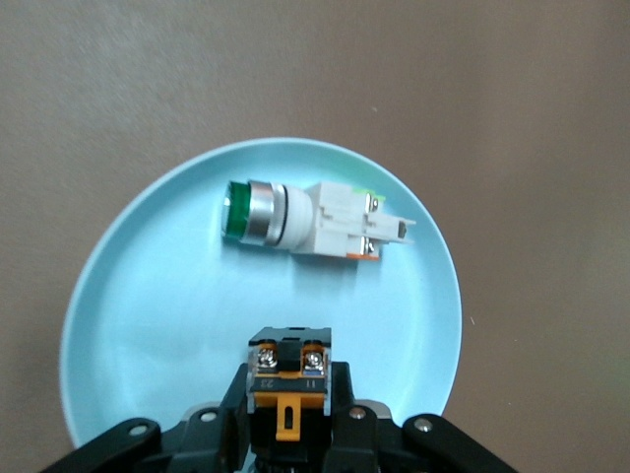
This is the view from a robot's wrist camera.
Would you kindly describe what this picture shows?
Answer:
A black gripper holds a black and orange electrical part with screw terminals near a light blue plate, on which a white push-button switch with a green end lies, all over a plain brown surface.
camera to the point at column 98, row 345 distance pls
Answer in metres.
Answer:
0.153 metres
Can you tell how far the point at column 266, row 394 is from the camera, in metres?
Answer:
0.122 metres
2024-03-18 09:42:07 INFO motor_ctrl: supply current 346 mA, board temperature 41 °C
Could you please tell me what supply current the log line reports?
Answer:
The log line reports a supply current of 346 mA.
Which is closer to the camera if you compare the point @ column 289, row 379 and the white-and-green switch @ column 310, row 219?
Answer:
the point @ column 289, row 379
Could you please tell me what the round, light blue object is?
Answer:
It looks like a plate.
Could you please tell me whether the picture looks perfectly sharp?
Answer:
No, the picture looks a little soft and slightly blurry.
How long would a straight line from the point at column 266, row 394 to the white-and-green switch @ column 310, row 219 be, in metres?
Answer:
0.071 metres
